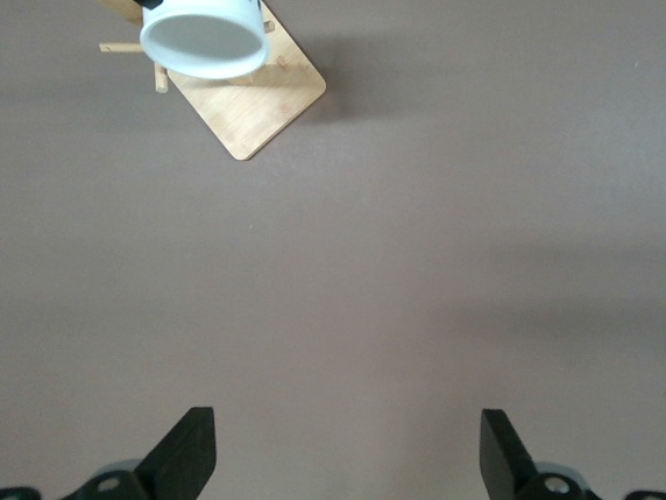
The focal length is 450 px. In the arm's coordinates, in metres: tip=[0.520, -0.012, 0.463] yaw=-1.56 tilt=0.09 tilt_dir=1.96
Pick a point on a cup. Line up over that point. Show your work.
Cup: pixel (203, 23)
Spot straight below the gripper: (398, 265)
Offset right in the picture ≈ -0.130 m
Offset up in the picture ≈ 0.216 m
Picture right, in the arm's axes = (cos(yaw), sin(yaw)) = (cos(-1.56), sin(-1.56)) = (0.011, -1.000)
Picture up, in the arm's axes = (-sin(yaw), cos(yaw)) = (1.000, 0.011)
Move = offset right × picture right + offset up × picture up = -0.130 × (0.011, -1.000) + 0.216 × (1.000, 0.011) = (0.215, 0.132) m
Target = tip + move = (0.520, -0.012) + (0.215, 0.132) = (0.735, 0.120) m
Length of the move = √(0.215² + 0.132²) = 0.252 m
Lined up before the move (within 0.02 m)? 0.252 ≥ 0.02, so no
